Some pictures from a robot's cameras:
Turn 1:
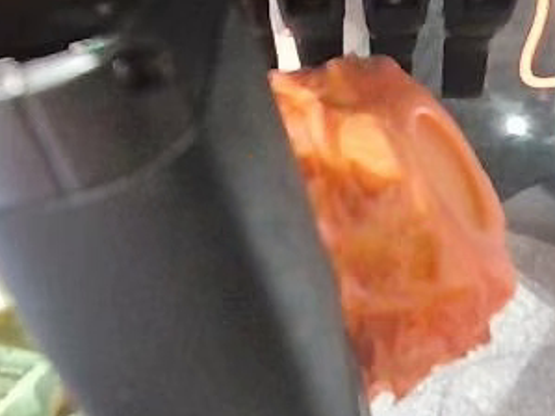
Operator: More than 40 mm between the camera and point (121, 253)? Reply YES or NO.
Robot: YES.
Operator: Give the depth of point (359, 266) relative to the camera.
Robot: 95 mm.
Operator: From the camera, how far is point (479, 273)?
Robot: 100 mm.
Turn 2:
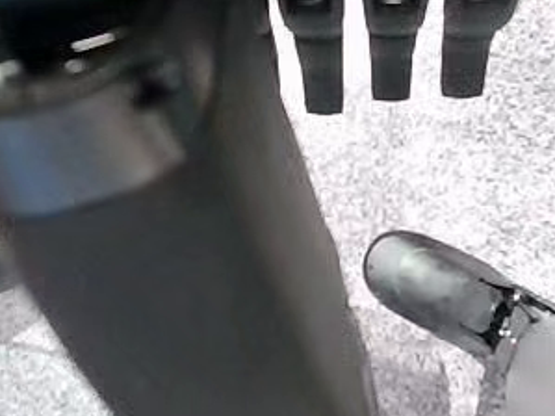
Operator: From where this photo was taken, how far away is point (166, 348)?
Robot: 73 mm.
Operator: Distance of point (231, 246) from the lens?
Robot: 66 mm.
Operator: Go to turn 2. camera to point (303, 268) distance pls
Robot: 77 mm.
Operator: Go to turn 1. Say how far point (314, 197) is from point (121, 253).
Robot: 46 mm.
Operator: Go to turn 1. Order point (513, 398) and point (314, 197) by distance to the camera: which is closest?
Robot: Point (314, 197).
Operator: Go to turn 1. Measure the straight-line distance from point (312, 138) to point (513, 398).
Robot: 122 mm.
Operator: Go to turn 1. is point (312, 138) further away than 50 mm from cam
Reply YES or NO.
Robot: YES.
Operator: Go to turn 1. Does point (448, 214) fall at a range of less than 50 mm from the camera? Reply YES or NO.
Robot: NO.
